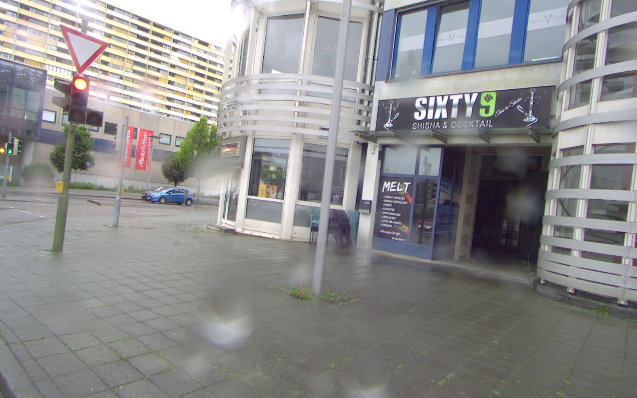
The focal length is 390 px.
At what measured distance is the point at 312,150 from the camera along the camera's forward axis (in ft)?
41.1

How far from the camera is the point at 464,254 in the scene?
12.1m

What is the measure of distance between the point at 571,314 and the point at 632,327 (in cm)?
79

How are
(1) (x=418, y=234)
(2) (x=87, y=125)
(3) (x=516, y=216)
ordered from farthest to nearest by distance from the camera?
(3) (x=516, y=216)
(1) (x=418, y=234)
(2) (x=87, y=125)

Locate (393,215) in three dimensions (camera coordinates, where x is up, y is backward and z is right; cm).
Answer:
(-47, -1143, 222)

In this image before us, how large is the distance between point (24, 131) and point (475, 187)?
45512 mm

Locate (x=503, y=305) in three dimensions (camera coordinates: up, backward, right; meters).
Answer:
(-1.63, -6.14, 2.93)

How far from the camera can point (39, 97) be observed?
134ft

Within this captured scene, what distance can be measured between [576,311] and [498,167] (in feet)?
36.9

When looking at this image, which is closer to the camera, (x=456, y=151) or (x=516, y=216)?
(x=456, y=151)

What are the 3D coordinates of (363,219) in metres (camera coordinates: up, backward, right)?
(-0.62, -11.82, 1.38)

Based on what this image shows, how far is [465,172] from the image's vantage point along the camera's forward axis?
1188 centimetres

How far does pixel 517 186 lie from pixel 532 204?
1.48 meters

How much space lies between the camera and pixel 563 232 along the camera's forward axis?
289 inches

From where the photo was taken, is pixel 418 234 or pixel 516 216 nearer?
pixel 418 234

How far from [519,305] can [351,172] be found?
710 cm

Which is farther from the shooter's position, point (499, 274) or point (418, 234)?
point (418, 234)

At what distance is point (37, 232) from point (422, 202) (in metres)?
9.87

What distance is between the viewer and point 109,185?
52.2 m

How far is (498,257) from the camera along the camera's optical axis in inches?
571

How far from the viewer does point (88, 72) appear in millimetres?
7123

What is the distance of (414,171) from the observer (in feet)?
36.7

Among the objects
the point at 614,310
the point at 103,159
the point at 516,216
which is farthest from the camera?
the point at 103,159
